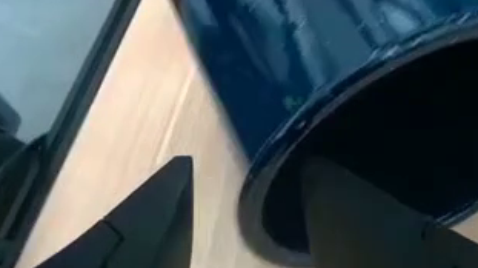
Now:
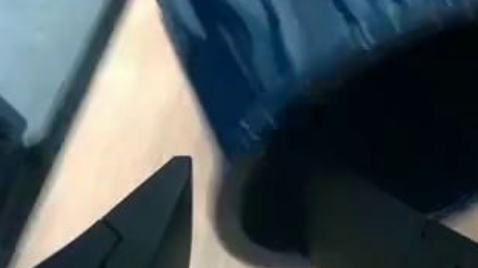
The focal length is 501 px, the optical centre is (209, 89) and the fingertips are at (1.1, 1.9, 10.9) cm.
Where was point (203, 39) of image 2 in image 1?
[222, 43]
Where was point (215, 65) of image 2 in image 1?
[234, 69]
